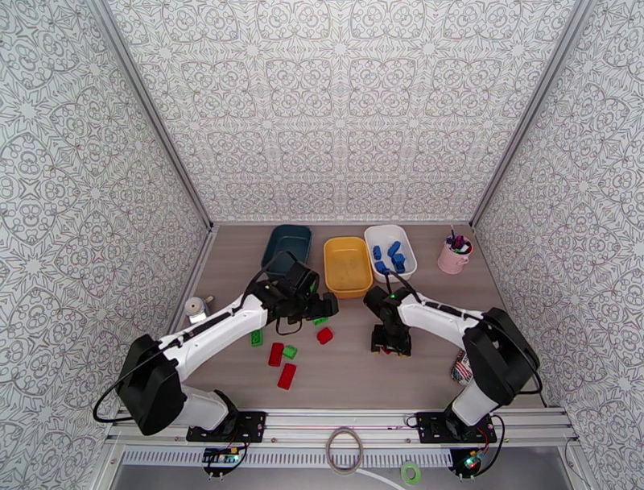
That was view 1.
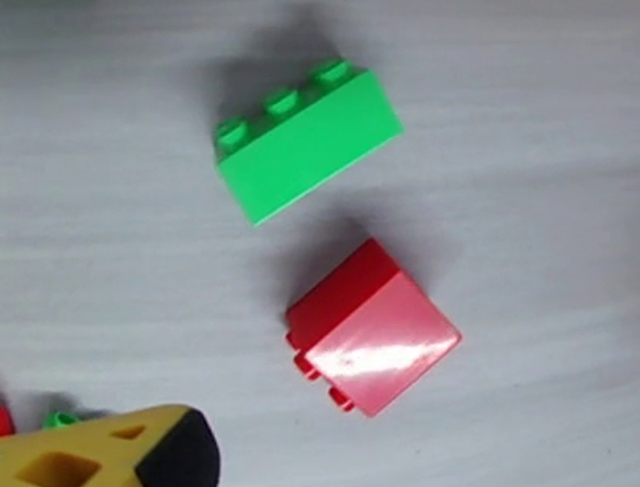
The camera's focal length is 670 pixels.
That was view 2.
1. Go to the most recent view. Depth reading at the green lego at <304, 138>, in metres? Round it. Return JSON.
{"answer_m": 0.17}
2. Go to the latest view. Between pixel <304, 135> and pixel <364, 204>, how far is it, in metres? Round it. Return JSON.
{"answer_m": 0.05}
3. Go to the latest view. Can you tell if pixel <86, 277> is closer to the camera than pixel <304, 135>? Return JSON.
{"answer": false}
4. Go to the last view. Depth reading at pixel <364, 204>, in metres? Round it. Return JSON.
{"answer_m": 0.21}
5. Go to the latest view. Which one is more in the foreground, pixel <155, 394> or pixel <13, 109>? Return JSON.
{"answer": "pixel <13, 109>"}
